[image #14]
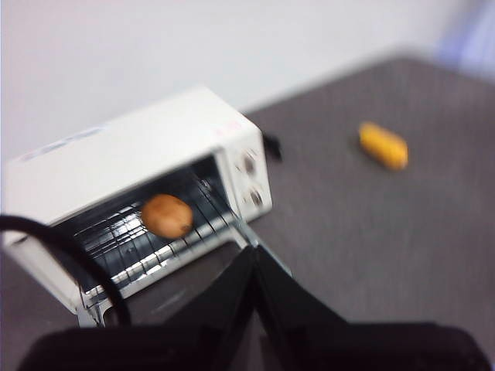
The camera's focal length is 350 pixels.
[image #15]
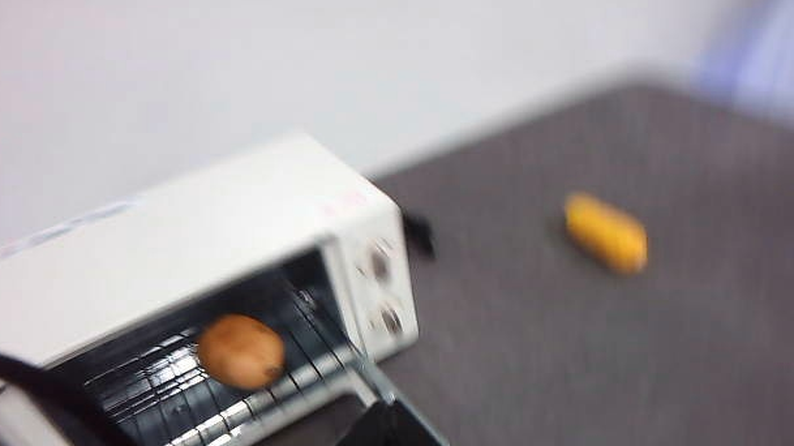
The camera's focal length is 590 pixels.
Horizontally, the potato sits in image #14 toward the left.
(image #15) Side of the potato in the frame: left.
